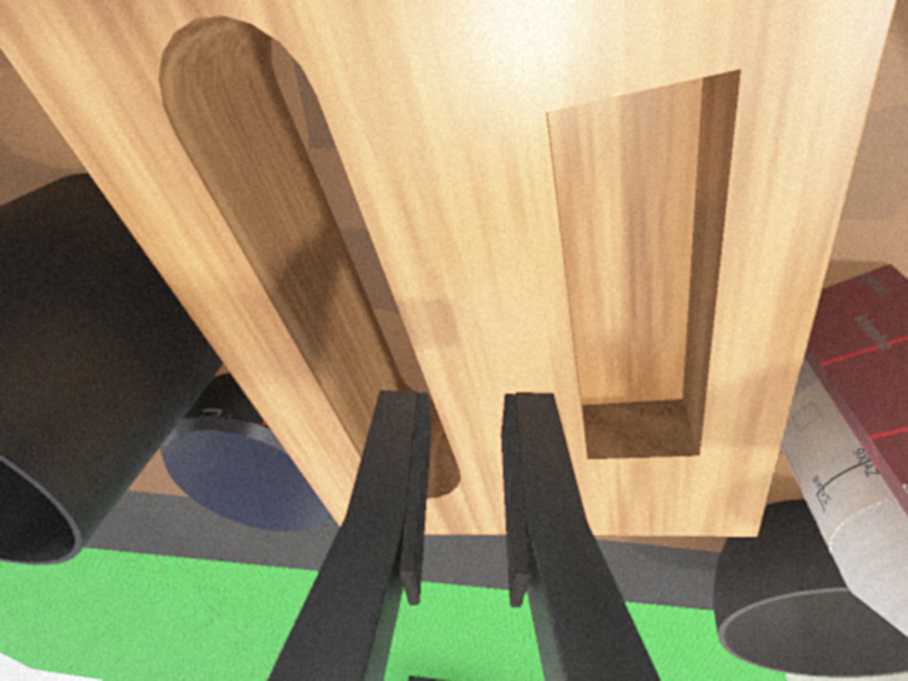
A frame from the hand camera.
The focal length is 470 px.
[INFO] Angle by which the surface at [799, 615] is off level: 68 degrees
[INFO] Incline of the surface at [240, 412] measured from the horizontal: 89 degrees
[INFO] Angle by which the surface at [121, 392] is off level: 90 degrees
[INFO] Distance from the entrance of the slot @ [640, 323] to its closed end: 0.023 m
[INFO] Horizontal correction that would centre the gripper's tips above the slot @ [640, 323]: 0.038 m
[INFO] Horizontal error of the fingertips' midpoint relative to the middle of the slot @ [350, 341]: 0.036 m
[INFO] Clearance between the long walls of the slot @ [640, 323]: 0.032 m
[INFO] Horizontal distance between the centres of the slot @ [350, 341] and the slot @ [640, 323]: 0.074 m
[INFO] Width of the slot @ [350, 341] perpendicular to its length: 0.033 m
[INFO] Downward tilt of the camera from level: 50 degrees
